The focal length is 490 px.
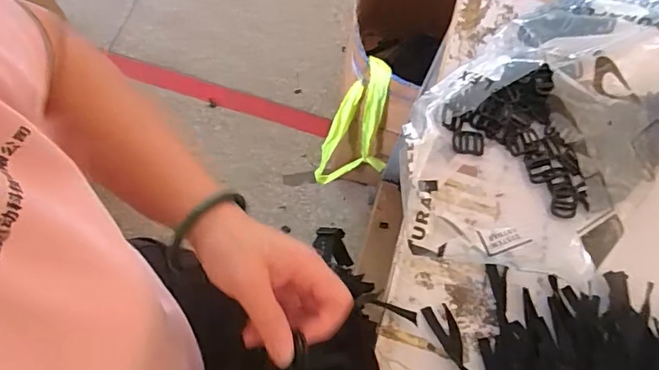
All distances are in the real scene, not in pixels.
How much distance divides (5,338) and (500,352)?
1.303 feet

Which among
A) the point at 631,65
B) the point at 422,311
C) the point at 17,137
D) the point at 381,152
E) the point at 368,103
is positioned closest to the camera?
the point at 17,137

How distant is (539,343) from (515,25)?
35.0 cm

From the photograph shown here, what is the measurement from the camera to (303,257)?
1.127ft

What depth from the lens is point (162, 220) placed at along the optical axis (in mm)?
385

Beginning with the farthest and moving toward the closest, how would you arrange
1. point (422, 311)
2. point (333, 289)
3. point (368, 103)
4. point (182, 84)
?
point (182, 84) > point (368, 103) > point (422, 311) > point (333, 289)

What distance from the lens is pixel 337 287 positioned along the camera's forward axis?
1.132ft

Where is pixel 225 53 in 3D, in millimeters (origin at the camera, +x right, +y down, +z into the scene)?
(-301, -380, 1423)

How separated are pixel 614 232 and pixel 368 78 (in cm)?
51.8

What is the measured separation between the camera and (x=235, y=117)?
4.426ft

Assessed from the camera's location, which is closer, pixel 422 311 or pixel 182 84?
pixel 422 311

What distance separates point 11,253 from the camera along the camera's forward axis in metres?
0.224

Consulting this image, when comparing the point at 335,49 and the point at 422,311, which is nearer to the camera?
the point at 422,311

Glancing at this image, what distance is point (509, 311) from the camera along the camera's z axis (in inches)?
18.76

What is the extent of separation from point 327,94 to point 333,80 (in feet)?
0.161

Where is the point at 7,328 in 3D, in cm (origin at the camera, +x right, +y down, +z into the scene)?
(-14.3, 6.4, 21.9)

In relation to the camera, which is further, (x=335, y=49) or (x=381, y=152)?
(x=335, y=49)

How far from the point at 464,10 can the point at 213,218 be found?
1.411ft

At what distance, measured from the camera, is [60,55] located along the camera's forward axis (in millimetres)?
348

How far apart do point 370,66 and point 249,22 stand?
73.1 centimetres

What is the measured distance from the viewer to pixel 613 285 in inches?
19.14

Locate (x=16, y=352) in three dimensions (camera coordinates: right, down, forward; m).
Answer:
(-0.140, 0.075, 0.221)

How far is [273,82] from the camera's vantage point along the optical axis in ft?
4.579
